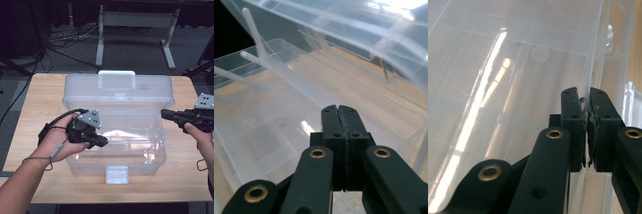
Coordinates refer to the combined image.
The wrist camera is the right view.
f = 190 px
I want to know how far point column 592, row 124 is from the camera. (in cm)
It's roughly 9.0 cm from the lens.
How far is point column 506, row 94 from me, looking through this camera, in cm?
About 23.9 cm from the camera.
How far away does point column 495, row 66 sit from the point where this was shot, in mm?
That's 248 mm.
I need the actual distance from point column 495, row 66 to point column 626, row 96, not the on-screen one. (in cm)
Just about 15.9 cm.
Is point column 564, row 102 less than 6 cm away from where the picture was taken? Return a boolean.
False
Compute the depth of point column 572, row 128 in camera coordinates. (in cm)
Point column 572, row 128 sits about 8.4 cm away.
